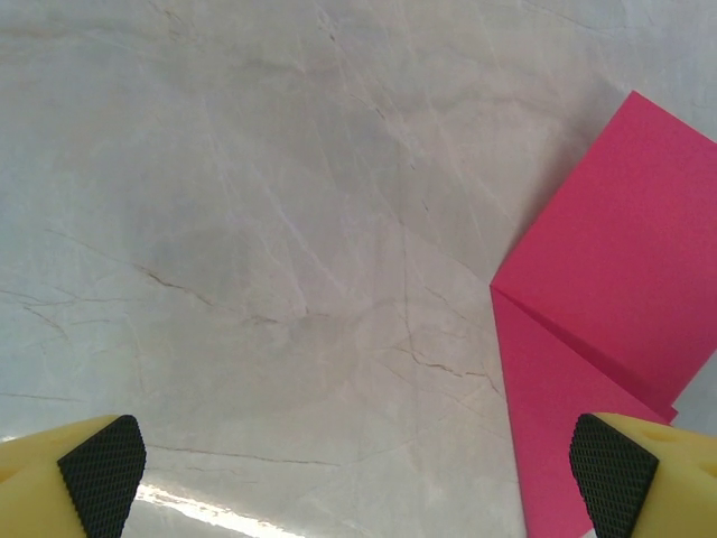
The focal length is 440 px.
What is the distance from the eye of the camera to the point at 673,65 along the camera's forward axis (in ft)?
0.710

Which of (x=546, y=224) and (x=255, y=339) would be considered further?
(x=546, y=224)

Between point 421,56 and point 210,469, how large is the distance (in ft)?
0.567

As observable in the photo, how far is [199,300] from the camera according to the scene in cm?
14.9

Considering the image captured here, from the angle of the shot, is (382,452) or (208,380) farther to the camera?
(382,452)

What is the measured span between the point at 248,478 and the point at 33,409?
72 millimetres

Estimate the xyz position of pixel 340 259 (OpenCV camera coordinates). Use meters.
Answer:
(-0.005, -0.004, 0.164)

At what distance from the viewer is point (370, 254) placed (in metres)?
0.168

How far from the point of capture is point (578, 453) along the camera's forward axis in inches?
3.56

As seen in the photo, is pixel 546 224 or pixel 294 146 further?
pixel 546 224

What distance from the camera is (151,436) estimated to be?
14.5 cm

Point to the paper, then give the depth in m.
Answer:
(605, 291), 0.183 m

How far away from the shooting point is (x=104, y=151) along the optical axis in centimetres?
13.9

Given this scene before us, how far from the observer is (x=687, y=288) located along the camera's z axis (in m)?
0.184

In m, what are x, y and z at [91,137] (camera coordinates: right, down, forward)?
(-0.083, -0.042, 0.138)

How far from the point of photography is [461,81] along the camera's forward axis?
0.588 feet
